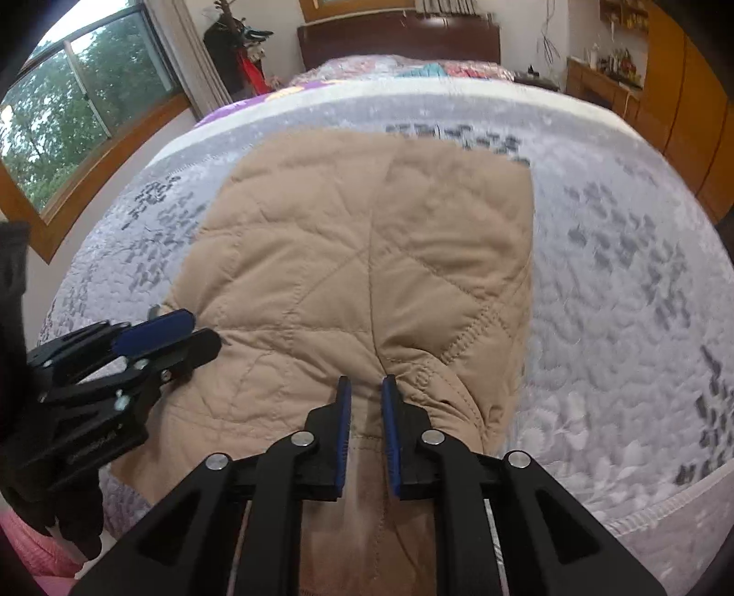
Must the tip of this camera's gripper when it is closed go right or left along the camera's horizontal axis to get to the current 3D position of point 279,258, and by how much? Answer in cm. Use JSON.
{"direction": "left", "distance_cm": 4.2}

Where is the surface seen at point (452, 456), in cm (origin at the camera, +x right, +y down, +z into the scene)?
(2.1, 3.6, 6.0)

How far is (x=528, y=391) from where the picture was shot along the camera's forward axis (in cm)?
15.9

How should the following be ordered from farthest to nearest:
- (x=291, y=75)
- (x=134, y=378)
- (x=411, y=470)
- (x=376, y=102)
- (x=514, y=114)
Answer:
(x=291, y=75) > (x=376, y=102) > (x=514, y=114) > (x=134, y=378) > (x=411, y=470)

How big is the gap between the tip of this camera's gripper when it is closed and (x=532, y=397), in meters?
0.113

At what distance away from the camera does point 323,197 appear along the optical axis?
5.23 inches

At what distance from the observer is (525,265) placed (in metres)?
0.106

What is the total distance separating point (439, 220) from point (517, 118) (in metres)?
0.415

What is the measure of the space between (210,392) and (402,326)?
8.9 cm

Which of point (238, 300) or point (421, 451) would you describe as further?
point (238, 300)

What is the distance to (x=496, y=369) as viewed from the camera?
9.5 cm

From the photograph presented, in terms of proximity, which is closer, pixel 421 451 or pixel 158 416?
pixel 421 451

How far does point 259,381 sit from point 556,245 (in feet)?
0.823

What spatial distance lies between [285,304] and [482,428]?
0.301 ft

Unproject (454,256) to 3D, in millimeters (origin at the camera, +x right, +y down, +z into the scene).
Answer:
(34, -21, 105)

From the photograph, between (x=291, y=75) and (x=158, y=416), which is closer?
(x=158, y=416)

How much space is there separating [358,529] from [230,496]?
0.152 feet

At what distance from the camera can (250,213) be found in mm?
140

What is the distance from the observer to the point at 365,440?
0.090m

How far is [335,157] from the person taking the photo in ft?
0.477

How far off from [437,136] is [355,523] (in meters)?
0.407

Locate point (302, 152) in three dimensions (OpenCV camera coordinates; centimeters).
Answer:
(-4.2, -10.2, 15.5)

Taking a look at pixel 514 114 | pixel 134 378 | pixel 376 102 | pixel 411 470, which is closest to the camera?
pixel 411 470

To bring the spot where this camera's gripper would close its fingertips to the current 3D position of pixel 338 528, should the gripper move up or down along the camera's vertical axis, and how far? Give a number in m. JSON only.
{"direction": "down", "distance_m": 0.039}

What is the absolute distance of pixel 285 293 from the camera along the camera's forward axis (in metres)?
0.116

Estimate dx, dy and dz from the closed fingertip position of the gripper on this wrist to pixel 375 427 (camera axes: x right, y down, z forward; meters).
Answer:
(0.001, 0.004, -0.037)

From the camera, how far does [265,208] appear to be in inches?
5.45
